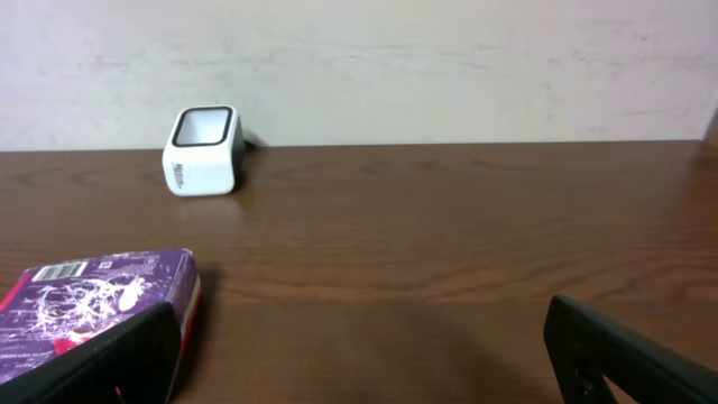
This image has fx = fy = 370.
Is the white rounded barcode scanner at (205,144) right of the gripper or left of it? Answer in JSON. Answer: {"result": "left"}
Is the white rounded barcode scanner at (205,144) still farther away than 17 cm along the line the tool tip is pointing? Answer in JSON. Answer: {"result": true}
